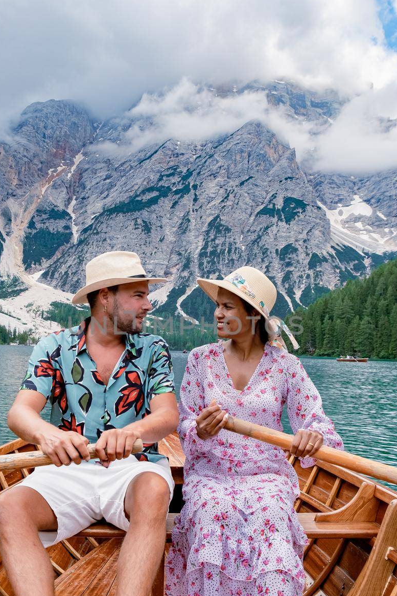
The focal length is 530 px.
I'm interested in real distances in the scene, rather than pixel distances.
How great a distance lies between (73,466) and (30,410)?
456 millimetres

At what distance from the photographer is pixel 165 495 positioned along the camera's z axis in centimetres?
298

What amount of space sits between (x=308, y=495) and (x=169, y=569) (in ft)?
8.25

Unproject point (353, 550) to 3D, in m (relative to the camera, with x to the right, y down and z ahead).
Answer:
(1.23, 2.01, 4.15)

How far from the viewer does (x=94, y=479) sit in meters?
3.25

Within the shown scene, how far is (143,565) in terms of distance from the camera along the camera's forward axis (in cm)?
267

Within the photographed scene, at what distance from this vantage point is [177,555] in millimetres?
3446

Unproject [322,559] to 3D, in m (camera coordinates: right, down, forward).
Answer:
(1.09, 2.31, 4.59)

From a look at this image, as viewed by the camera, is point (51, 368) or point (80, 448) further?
point (51, 368)

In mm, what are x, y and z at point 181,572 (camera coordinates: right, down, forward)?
(-111, 1810, 3405)

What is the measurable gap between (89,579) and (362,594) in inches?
85.4

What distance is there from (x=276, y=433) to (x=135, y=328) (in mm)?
1224

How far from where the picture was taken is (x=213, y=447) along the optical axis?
3721 millimetres

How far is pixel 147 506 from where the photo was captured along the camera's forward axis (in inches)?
113

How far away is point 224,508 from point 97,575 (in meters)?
1.94

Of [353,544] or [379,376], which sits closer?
[353,544]

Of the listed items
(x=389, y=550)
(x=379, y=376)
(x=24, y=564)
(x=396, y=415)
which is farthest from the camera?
(x=379, y=376)

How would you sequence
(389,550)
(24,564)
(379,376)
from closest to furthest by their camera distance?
(24,564) → (389,550) → (379,376)

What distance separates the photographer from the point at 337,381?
52.2 metres

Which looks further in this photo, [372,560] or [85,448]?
[372,560]

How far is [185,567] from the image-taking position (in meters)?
3.39

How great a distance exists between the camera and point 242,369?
13.3ft

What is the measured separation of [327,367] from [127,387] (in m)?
75.5
